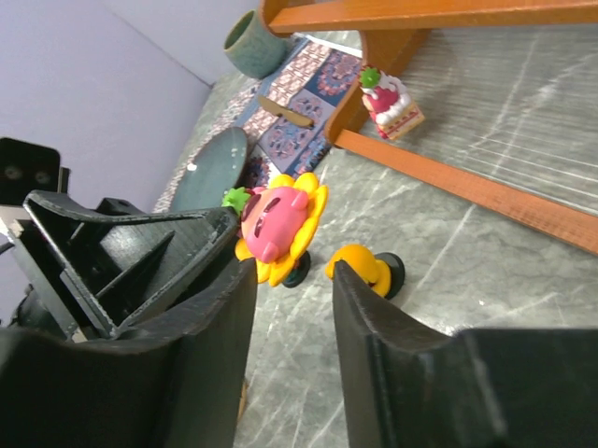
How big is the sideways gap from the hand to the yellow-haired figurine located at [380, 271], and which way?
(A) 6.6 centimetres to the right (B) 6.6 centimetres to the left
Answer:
A
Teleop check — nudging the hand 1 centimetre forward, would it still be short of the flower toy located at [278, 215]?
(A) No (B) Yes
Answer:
B
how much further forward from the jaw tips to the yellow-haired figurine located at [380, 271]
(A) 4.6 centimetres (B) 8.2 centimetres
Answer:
B
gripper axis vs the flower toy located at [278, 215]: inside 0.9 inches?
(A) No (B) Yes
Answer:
B
